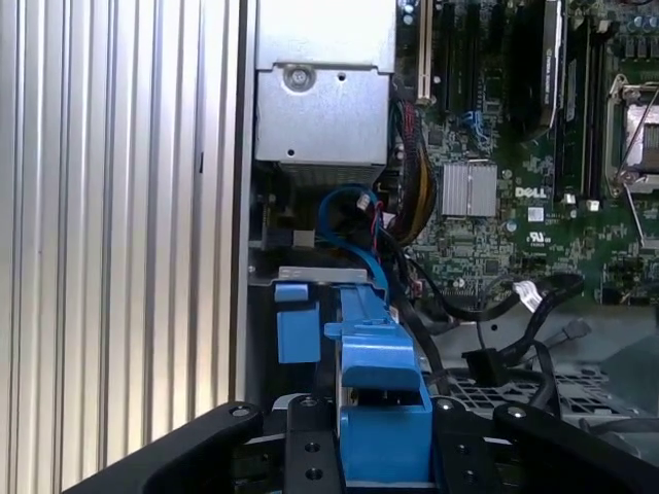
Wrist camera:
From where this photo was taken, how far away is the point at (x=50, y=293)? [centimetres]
36.0 cm.
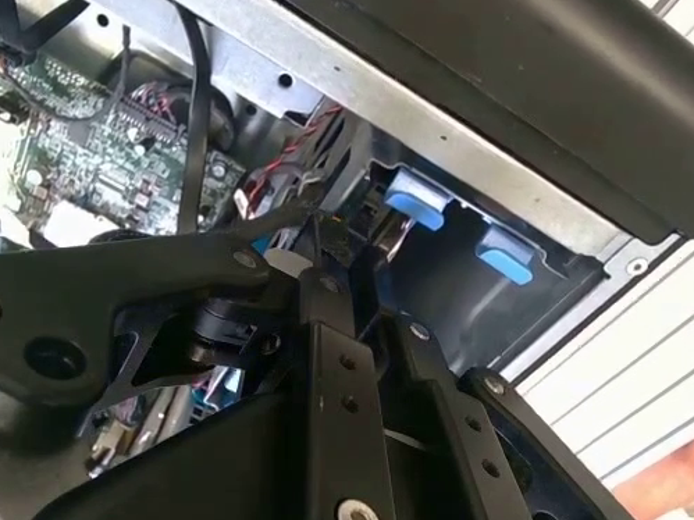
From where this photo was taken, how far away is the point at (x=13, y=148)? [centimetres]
28.8 cm.
